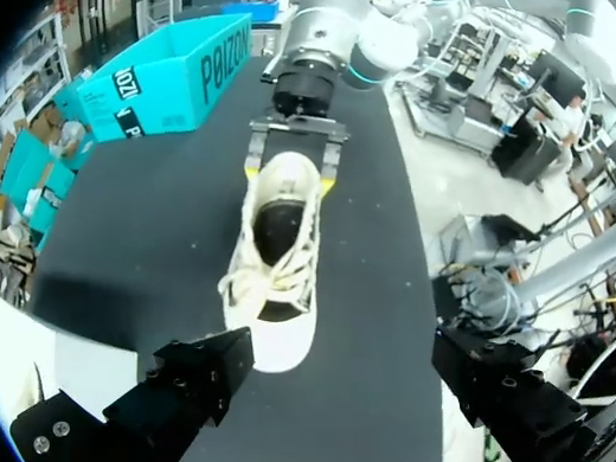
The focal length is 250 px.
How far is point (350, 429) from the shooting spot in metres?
0.211

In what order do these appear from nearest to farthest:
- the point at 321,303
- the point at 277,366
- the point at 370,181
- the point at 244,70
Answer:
the point at 277,366 → the point at 321,303 → the point at 370,181 → the point at 244,70

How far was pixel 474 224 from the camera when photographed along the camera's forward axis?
95.1 cm

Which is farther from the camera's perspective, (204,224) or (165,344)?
(204,224)

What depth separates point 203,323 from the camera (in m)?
0.253

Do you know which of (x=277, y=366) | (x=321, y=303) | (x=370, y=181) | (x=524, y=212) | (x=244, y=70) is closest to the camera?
(x=277, y=366)

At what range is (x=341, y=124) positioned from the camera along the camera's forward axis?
0.983 feet

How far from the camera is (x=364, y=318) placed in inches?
11.07

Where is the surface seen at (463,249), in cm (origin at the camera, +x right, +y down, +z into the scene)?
(63.6, 7.0, 88.7)

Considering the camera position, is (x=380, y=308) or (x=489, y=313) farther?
(x=489, y=313)

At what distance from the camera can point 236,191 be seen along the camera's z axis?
350 millimetres

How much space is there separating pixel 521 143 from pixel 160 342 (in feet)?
8.268

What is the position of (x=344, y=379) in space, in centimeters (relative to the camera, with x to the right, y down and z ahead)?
(3.6, 16.5, 24.1)

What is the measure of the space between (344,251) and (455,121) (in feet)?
6.350

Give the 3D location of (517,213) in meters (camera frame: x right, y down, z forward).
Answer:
(1.732, -0.175, 1.561)

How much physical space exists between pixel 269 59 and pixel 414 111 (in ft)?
5.491

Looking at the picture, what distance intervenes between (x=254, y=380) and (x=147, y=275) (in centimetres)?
18.4

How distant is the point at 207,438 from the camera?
18.5 cm

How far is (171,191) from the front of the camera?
1.105 ft

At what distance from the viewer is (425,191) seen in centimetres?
146.1

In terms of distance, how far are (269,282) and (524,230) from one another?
3.889ft

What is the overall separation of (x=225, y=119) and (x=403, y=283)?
0.426 meters
